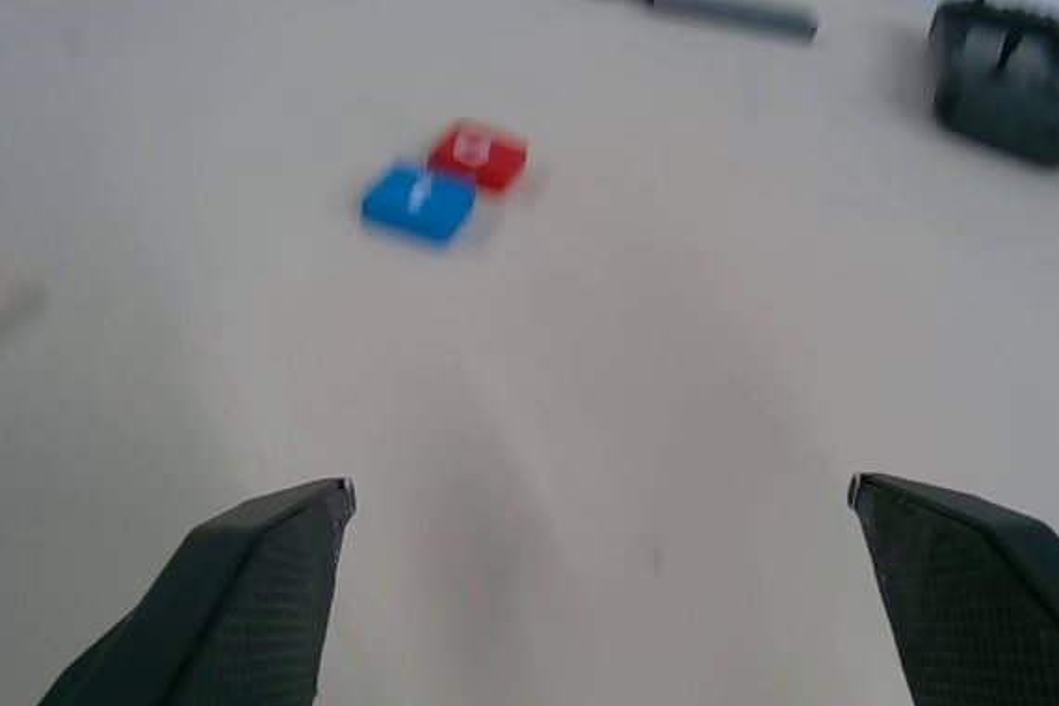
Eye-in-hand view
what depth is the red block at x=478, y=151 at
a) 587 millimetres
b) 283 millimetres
b

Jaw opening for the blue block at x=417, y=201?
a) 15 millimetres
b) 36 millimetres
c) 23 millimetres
b

